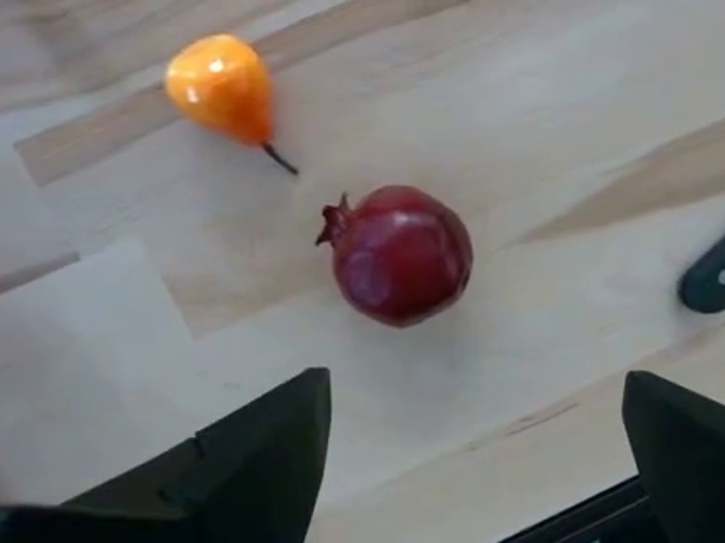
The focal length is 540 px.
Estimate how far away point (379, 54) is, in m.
0.198
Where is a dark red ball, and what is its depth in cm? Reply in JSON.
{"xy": [399, 255], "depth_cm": 17.0}
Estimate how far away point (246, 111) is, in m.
0.176
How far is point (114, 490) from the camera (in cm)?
6.0
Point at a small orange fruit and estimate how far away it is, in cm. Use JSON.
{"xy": [221, 87], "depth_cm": 16.8}
